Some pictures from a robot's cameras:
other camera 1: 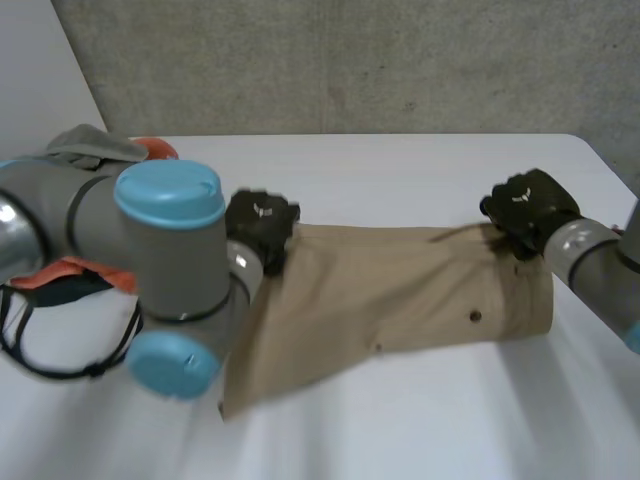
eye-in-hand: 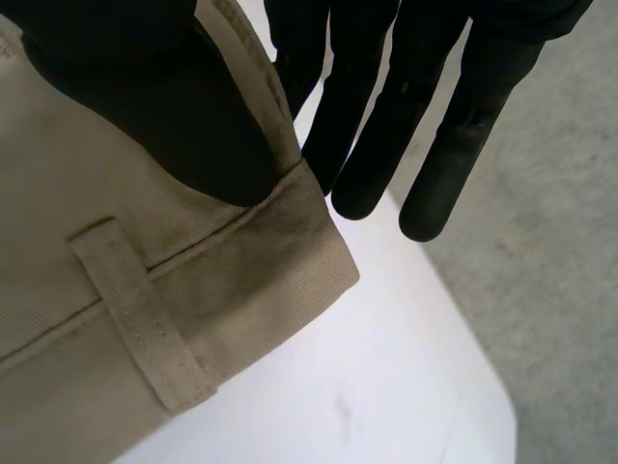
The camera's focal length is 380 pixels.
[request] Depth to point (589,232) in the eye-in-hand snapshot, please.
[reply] I'd estimate 514 millimetres.
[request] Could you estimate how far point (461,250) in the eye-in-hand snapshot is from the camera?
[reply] Somewhere near 603 millimetres.
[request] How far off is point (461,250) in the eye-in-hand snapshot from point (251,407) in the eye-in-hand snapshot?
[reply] It's about 470 millimetres.
